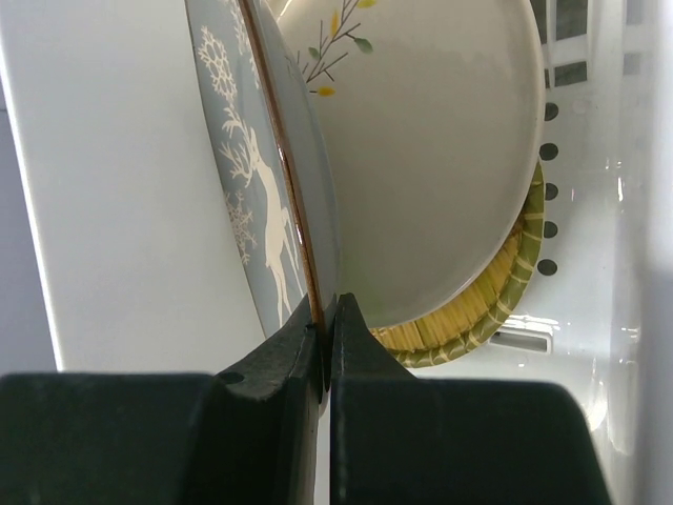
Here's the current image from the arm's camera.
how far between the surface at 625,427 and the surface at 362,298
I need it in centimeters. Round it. Approx. 14 centimeters
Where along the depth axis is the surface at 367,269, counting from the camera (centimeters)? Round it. Approx. 21 centimeters
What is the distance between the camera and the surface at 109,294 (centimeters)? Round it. Approx. 24 centimeters
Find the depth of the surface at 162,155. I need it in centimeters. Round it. Approx. 26 centimeters
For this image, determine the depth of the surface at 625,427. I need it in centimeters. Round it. Approx. 19 centimeters
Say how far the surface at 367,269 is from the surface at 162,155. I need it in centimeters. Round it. Approx. 15 centimeters
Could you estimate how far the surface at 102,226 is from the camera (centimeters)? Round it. Approx. 24 centimeters
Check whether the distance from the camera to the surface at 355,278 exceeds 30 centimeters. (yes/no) No
